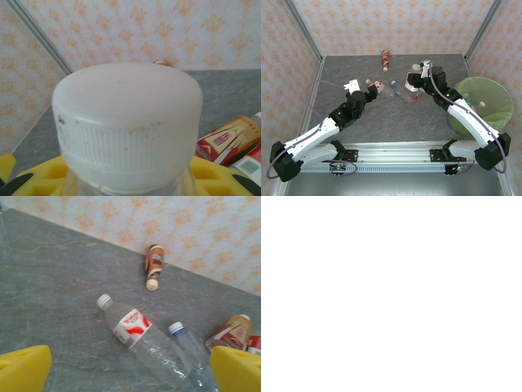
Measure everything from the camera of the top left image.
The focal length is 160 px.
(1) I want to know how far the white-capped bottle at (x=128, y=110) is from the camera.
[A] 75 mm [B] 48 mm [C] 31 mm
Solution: [B]
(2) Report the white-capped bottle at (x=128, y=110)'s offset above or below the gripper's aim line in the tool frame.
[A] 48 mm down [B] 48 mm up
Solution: [B]
